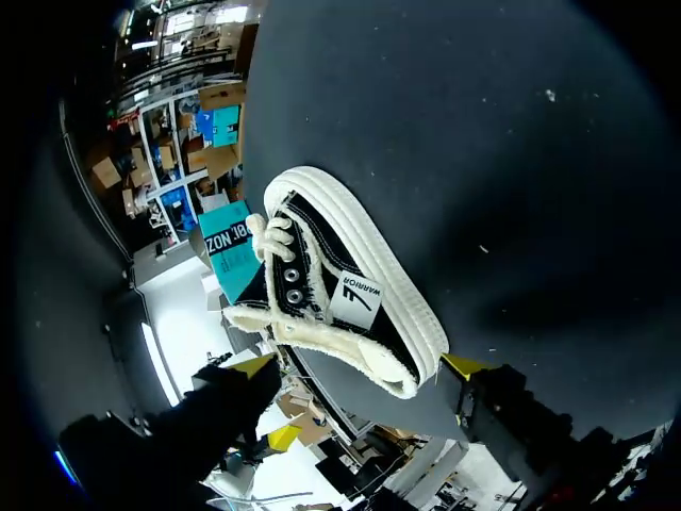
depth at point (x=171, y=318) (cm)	258.8
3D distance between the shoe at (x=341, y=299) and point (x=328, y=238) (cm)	5.2
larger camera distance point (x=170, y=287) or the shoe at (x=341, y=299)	point (x=170, y=287)
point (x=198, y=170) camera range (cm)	211.1
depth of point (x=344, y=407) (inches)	24.6
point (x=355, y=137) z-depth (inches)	6.2
